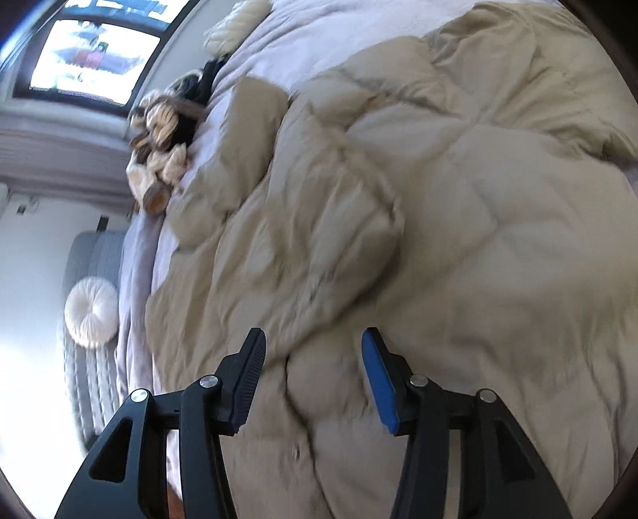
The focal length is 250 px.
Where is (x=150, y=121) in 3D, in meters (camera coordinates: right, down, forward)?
(-0.477, -0.443, 0.509)

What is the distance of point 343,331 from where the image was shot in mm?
146

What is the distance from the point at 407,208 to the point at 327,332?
0.291ft

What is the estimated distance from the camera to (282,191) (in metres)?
0.159

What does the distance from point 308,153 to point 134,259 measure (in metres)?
0.773

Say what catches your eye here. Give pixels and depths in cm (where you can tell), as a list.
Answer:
- grey headboard [86,256]
- window [92,56]
- round white cushion [90,315]
- large beige padded coat [419,224]: 12.2 cm

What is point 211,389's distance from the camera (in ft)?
0.234

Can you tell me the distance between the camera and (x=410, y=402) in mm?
69

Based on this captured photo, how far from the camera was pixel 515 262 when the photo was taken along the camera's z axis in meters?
0.083

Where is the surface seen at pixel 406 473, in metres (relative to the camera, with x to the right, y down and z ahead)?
(0.024, 0.051, 0.044)

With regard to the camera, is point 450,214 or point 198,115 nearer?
point 450,214

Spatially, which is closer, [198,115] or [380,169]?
[380,169]

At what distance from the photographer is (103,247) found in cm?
120.9

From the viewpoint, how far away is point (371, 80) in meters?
0.148

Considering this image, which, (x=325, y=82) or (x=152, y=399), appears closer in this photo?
(x=152, y=399)

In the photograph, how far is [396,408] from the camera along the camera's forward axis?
0.067 m

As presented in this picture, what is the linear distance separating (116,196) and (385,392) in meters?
2.378

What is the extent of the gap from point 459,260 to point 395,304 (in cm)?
4.1
